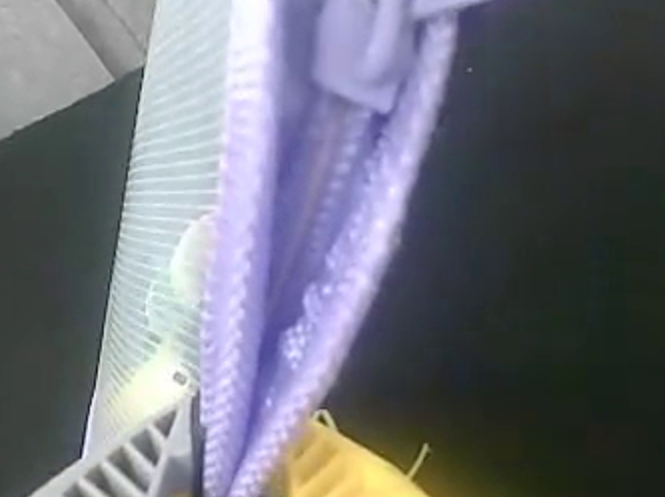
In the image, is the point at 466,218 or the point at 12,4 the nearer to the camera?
the point at 466,218

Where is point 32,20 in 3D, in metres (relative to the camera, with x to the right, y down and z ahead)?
(-0.169, -0.128, 0.516)

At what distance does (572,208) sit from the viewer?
1.051 feet

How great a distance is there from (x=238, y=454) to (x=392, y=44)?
0.055m

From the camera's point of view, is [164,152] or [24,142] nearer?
[164,152]

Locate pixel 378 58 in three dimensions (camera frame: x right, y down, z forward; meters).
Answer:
(0.005, -0.021, 0.104)

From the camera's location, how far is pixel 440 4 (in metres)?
0.104

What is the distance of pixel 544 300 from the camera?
0.983 ft

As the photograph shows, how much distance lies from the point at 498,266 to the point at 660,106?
3.37 inches

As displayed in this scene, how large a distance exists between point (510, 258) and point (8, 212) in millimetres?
191

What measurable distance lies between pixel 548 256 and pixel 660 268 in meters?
0.035

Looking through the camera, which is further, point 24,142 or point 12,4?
point 12,4

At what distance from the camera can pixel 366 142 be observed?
0.358 feet

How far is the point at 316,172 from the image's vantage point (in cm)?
11.0

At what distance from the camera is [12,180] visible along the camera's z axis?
35.7 cm

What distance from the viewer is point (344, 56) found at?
0.105 m

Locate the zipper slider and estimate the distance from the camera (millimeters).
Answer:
(378, 4), 104 millimeters

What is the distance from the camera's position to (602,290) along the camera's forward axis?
0.297m
